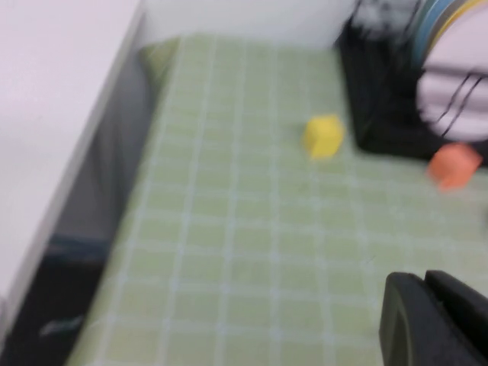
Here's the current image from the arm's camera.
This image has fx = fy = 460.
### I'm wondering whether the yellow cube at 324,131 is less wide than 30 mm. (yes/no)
No.

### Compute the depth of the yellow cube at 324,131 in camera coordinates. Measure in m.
0.587 m.

